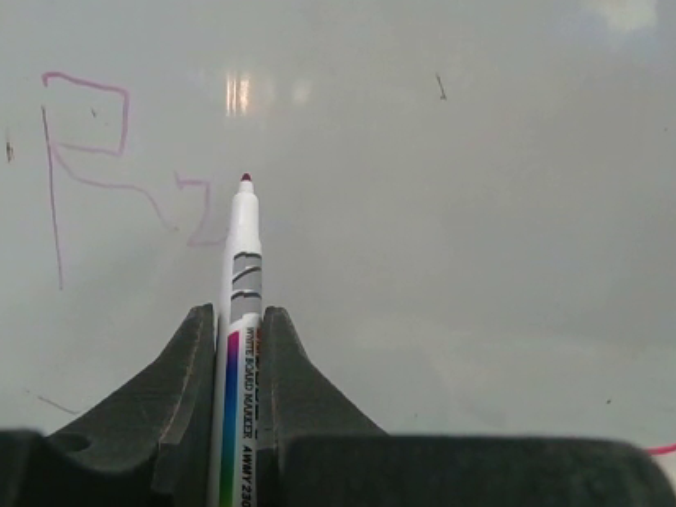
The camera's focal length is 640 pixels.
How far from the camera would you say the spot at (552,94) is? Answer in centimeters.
24.4 cm

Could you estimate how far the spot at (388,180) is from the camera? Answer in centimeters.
24.6 cm

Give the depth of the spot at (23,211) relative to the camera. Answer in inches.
8.3 in

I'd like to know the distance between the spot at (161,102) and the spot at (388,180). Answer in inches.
3.5 in

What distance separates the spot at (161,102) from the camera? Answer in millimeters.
204 mm

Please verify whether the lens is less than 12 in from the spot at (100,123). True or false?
true

